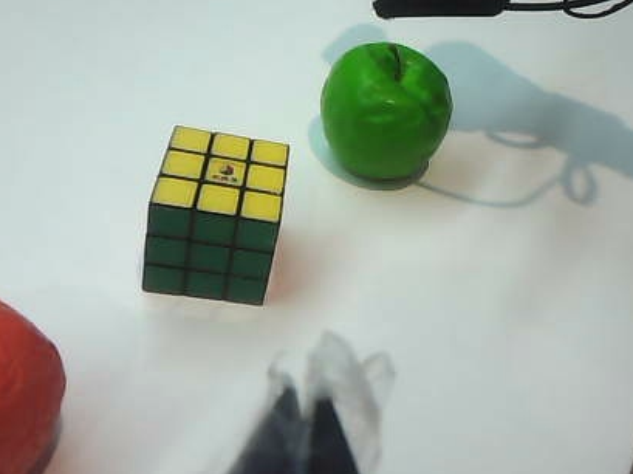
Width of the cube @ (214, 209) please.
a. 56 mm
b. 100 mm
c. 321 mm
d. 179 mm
a. 56 mm
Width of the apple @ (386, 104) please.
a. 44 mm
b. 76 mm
b. 76 mm
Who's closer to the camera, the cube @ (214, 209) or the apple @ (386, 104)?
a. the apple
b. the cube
b. the cube
